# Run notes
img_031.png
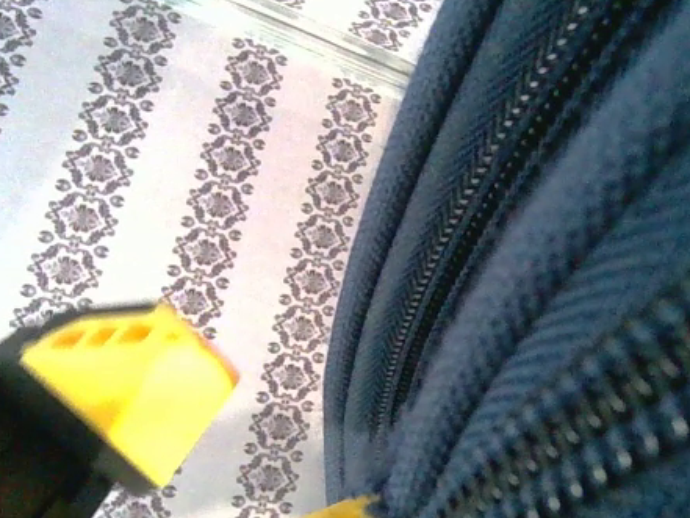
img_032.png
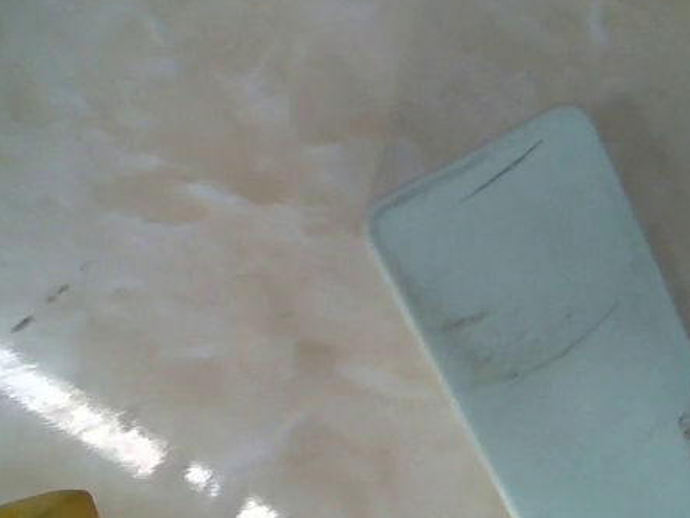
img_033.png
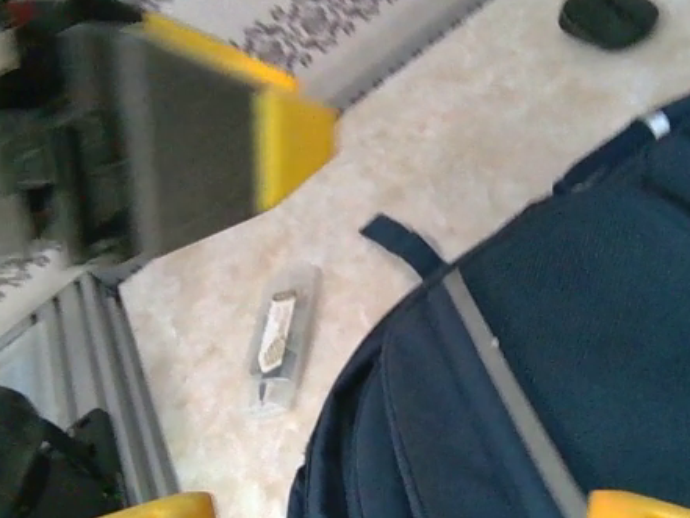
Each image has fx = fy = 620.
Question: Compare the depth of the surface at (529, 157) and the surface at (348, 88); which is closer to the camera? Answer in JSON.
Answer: {"value": "surface at (529, 157)"}

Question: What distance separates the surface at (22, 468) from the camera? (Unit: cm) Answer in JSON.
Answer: {"value_cm": 38.3}

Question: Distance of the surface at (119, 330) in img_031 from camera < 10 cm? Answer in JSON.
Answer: {"value": false}

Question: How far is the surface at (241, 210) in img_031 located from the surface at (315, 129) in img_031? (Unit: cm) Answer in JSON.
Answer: {"value_cm": 14.7}

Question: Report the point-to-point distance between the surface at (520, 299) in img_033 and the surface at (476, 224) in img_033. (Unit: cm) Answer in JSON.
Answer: {"value_cm": 19.6}

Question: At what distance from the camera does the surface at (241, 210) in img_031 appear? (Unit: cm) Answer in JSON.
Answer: {"value_cm": 76.0}

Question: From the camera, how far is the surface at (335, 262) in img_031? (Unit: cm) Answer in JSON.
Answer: {"value_cm": 78.7}

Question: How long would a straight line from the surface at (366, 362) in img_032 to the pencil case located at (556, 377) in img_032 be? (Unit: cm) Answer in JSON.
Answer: {"value_cm": 5.5}

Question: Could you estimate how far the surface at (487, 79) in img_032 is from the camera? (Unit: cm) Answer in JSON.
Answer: {"value_cm": 17.2}

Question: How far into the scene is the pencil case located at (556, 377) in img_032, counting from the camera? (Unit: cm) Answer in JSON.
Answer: {"value_cm": 15.5}

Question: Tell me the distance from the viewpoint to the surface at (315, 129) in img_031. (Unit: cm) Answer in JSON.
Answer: {"value_cm": 80.9}

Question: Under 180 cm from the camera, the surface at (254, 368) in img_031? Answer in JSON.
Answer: {"value": true}

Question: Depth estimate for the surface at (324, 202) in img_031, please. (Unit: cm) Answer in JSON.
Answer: {"value_cm": 79.6}

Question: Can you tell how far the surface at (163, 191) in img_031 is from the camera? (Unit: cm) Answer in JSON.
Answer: {"value_cm": 73.4}

